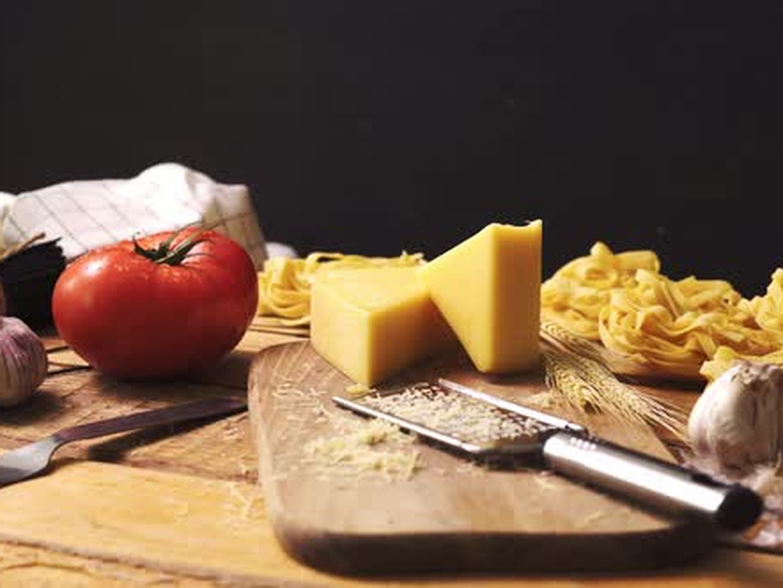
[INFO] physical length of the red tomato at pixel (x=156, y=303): 10 cm
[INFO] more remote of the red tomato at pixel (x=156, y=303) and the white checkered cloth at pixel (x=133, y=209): the white checkered cloth
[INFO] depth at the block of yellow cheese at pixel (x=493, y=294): 90 cm
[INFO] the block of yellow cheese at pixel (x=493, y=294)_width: 5 cm
